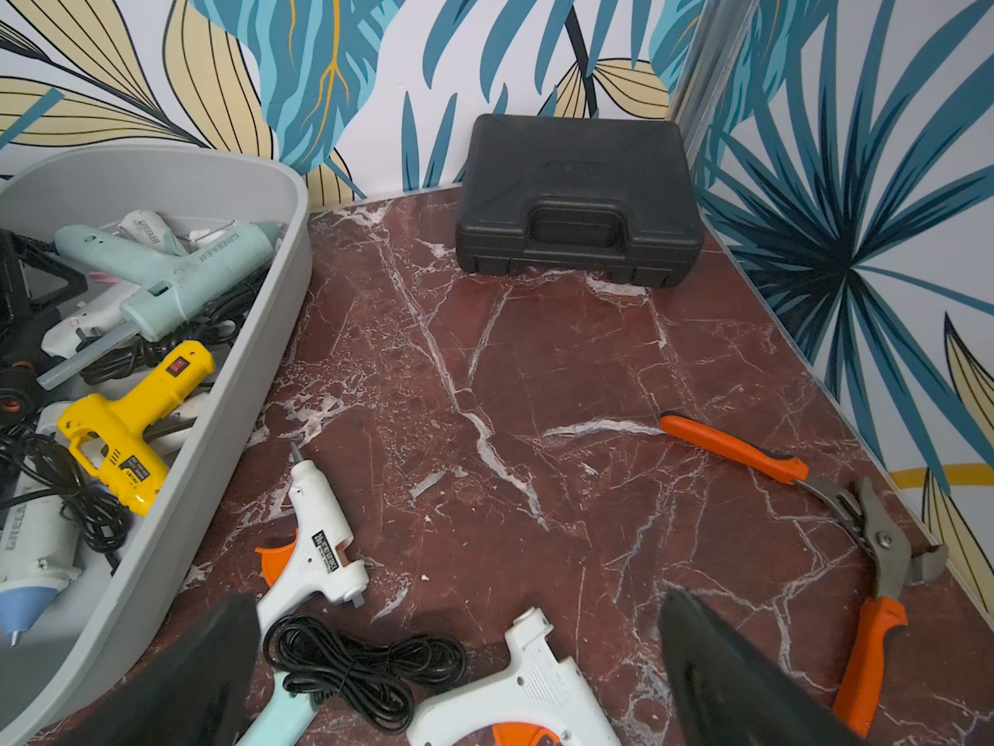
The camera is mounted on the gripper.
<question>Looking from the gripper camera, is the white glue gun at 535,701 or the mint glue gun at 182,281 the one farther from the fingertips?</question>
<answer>The mint glue gun.</answer>
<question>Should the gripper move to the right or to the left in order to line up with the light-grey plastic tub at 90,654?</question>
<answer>Left.</answer>
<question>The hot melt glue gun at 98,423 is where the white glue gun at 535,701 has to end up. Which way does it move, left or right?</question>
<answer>Left.</answer>
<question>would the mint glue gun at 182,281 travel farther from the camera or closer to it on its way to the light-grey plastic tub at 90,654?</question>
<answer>Closer.</answer>
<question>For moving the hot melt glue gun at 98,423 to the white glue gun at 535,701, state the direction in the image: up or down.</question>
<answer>Down.</answer>
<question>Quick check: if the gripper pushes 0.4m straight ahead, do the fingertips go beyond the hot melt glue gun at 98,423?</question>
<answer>Yes.</answer>
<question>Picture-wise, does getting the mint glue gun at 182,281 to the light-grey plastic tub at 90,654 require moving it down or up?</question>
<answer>Down.</answer>
